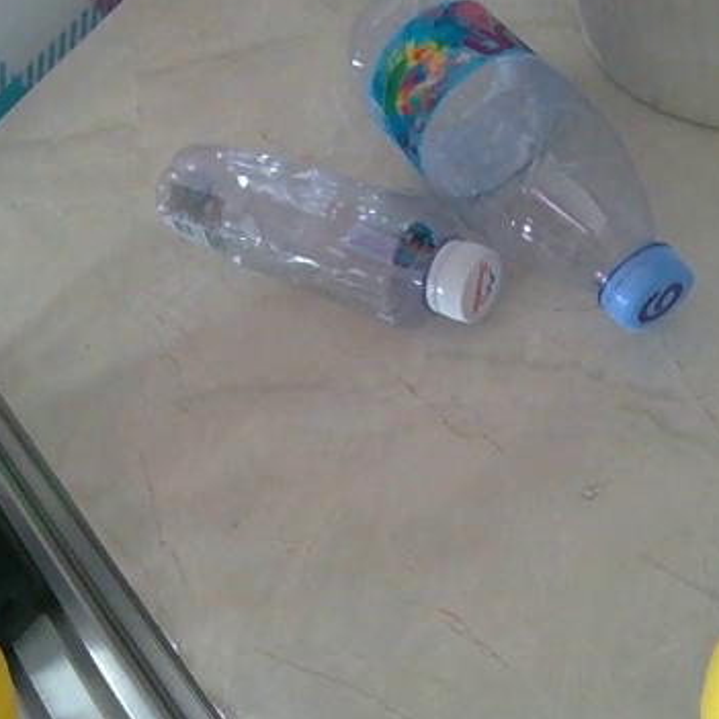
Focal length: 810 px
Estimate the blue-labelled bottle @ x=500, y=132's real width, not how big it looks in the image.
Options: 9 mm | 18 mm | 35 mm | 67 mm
67 mm
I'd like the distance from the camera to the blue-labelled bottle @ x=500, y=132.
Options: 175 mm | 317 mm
317 mm
